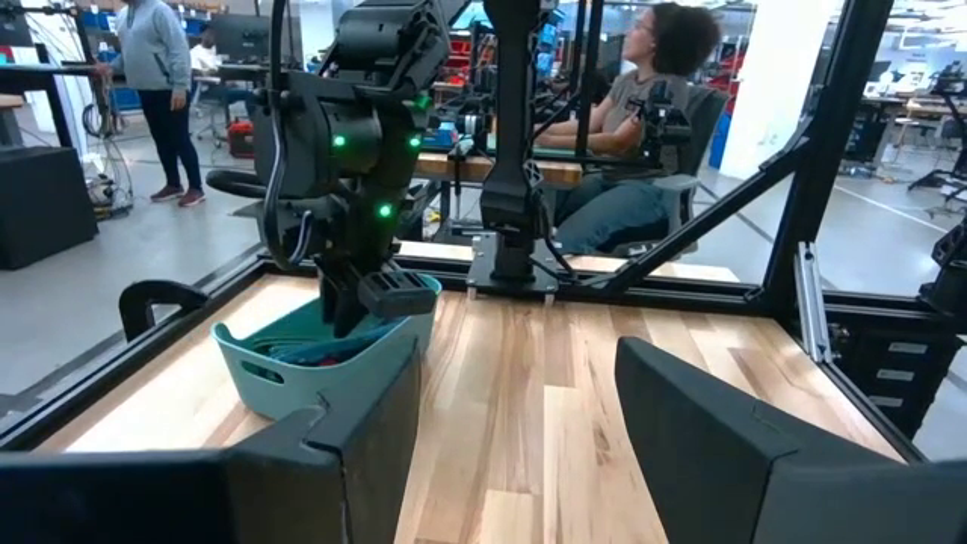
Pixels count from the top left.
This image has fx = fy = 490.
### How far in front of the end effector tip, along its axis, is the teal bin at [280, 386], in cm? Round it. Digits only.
24

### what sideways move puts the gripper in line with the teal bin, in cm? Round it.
18 left

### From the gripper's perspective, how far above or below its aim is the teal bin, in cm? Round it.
16 down

